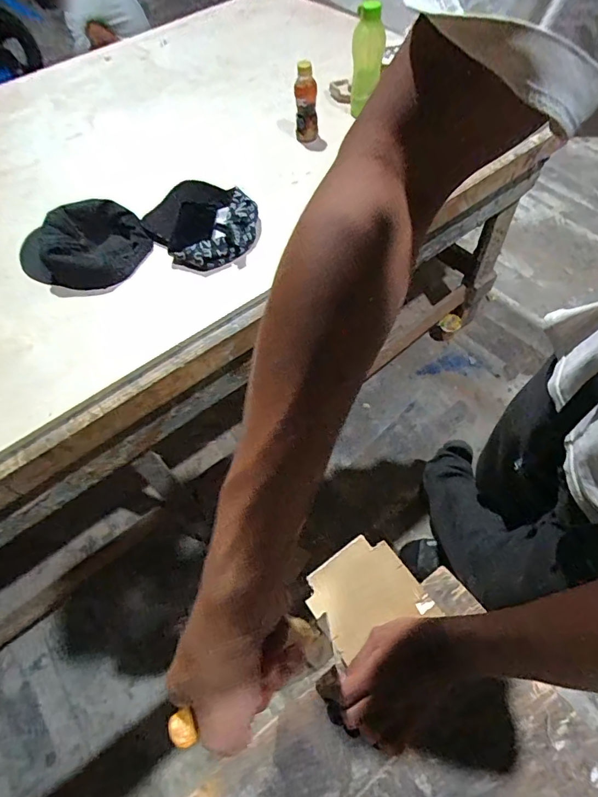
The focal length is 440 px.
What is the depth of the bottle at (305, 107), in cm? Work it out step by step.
Edge pixels: (304, 60), (306, 144)
True size ≈ 18.9 cm
Size in pixels = sqrt((306 - 304)^2 + (144 - 60)^2) = 84 px
Depth = focal length * true size / size in pixels = 440 * 18.9 / 84 = 99.0 cm
